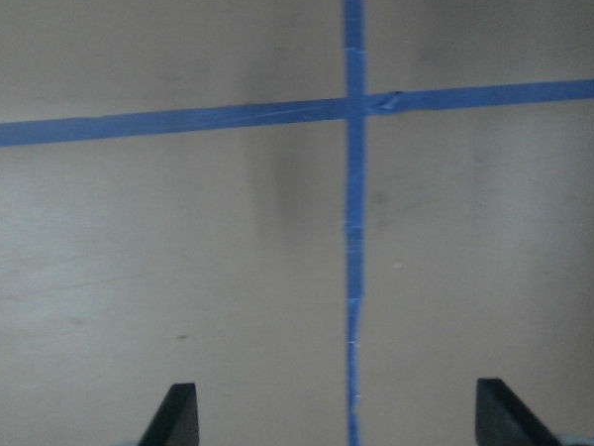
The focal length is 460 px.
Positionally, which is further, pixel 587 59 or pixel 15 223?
pixel 587 59

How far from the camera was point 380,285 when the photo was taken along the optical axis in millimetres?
255

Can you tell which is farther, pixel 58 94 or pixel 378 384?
pixel 378 384

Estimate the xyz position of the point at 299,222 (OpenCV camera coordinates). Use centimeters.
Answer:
(0.1, 0.0, 23.6)

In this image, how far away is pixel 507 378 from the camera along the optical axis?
0.290 metres

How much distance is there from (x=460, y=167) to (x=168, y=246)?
15.7 cm

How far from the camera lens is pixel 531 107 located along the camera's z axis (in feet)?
0.796

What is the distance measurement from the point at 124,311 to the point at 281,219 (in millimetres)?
92

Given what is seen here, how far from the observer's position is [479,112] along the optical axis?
0.238 m

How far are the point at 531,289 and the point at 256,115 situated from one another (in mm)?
192

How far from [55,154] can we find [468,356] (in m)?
0.251

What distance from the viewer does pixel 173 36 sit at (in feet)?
0.663

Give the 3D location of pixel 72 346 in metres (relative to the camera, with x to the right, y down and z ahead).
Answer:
(-0.113, 0.062, 0.231)

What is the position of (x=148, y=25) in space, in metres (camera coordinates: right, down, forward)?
(-0.064, -0.085, 0.199)

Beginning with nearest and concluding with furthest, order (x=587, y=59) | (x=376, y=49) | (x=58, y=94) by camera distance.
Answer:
(x=58, y=94), (x=376, y=49), (x=587, y=59)

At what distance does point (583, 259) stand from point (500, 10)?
0.154 meters

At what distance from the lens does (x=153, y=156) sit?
0.702 ft

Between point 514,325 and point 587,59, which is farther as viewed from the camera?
point 514,325

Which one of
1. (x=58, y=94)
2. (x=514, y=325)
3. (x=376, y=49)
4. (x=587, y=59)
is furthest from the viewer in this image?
(x=514, y=325)

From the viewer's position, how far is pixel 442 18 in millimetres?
222

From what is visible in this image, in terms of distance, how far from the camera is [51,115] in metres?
0.201

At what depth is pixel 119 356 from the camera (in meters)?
0.237

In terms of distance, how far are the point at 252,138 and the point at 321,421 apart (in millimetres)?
170
